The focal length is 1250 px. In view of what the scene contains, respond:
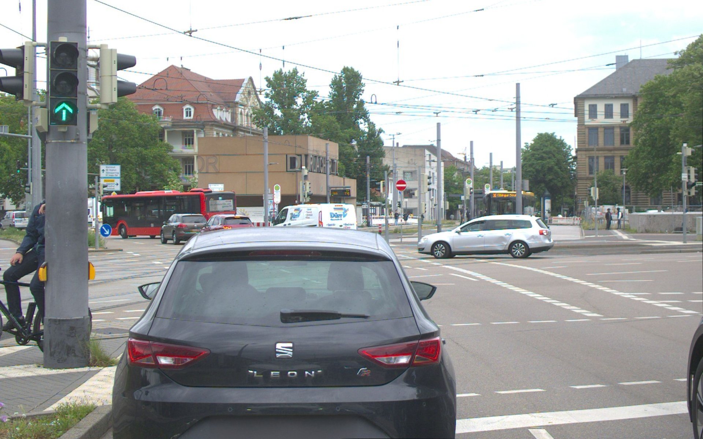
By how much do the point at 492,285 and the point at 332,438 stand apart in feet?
70.4

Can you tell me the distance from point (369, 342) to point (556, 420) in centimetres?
420

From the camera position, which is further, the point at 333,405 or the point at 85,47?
the point at 85,47

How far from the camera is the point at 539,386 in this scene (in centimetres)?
1150

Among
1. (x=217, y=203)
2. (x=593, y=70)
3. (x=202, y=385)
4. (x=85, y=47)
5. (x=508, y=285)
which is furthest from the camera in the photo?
(x=217, y=203)

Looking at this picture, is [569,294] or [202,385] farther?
[569,294]

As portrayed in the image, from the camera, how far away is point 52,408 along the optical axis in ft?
32.0

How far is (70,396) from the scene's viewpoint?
1052cm

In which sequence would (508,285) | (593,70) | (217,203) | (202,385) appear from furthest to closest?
(217,203) > (593,70) > (508,285) > (202,385)

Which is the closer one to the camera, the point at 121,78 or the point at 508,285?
the point at 121,78

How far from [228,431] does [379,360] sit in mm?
747

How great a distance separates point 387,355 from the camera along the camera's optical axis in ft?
18.8

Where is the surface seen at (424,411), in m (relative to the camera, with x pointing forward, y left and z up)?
(5.71, -0.34, -0.89)

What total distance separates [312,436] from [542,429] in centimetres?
383

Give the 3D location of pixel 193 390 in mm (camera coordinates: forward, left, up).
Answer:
(5737, 713, -799)

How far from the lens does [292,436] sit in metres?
5.57

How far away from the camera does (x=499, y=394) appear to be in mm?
10899

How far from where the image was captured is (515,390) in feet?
36.8

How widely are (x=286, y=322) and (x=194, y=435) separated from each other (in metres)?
0.66

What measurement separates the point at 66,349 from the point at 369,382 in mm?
7109

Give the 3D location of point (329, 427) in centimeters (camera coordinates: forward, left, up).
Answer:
(563, 9, -95)

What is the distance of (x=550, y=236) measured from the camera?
43.0 m

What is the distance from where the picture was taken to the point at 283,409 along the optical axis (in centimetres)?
565
